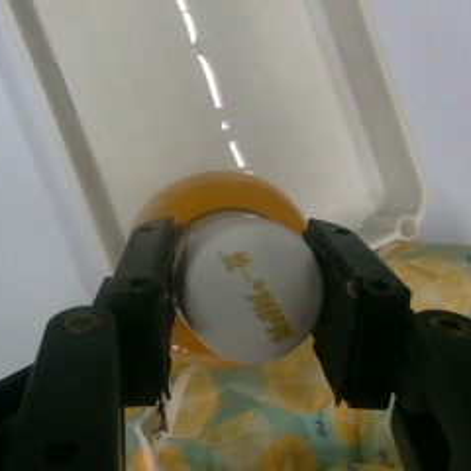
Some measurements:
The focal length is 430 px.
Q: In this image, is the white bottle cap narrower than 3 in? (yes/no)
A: Yes
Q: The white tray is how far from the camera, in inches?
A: 10.8
